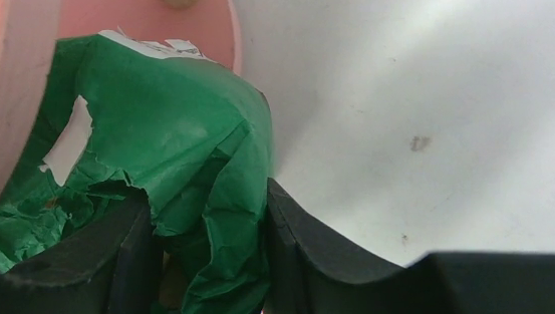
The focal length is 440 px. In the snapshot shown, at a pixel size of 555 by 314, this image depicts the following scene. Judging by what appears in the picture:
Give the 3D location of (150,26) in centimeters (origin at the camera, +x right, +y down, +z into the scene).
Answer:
(-7.2, -7.4, 23.6)

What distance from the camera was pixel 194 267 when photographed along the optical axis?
0.113m

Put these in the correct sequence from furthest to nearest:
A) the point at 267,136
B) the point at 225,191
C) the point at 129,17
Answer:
the point at 129,17 > the point at 267,136 > the point at 225,191

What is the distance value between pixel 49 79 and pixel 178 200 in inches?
1.98

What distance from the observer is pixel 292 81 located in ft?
0.841

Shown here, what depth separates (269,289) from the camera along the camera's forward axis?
0.375 ft

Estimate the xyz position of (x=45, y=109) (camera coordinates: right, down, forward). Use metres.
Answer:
(-0.065, -0.013, 0.114)

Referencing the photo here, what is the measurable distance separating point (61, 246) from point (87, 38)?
0.204 feet

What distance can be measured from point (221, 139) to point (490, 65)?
0.610 ft

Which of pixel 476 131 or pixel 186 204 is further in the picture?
pixel 476 131

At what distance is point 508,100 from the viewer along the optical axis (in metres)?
0.241

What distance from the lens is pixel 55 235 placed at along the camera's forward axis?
0.116 m

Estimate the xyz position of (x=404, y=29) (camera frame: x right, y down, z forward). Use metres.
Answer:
(0.069, -0.070, 0.246)

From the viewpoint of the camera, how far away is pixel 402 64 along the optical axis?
247 mm

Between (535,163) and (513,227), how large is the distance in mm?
35

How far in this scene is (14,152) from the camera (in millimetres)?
85

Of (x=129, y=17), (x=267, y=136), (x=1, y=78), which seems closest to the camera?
(x=1, y=78)

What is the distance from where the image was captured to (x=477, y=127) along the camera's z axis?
0.802 ft

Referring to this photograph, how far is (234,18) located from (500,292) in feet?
0.730

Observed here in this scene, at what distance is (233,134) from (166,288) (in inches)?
1.80

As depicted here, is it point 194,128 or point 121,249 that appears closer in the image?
point 121,249

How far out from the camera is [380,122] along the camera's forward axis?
25.1cm
